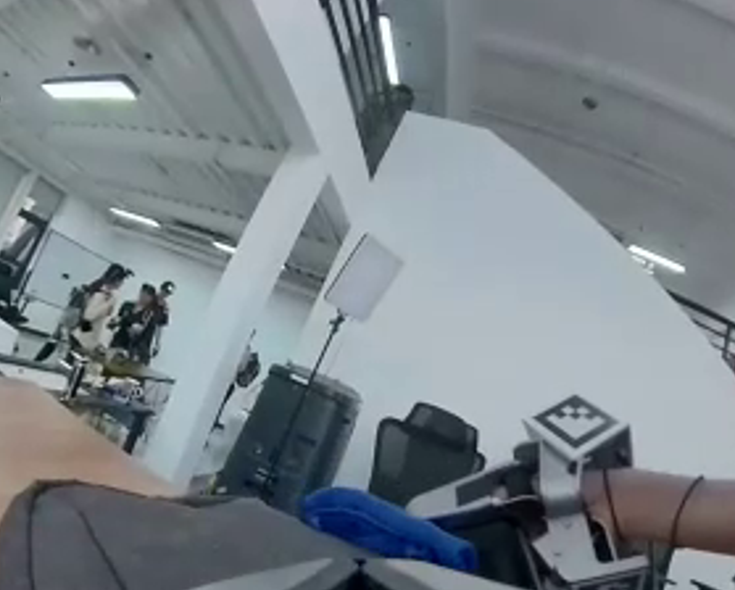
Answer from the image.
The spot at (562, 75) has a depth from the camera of 484 cm.
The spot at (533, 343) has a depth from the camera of 289 cm.
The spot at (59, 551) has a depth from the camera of 17 cm.
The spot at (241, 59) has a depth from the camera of 237 cm.
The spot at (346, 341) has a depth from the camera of 304 cm.
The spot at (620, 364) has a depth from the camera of 276 cm.
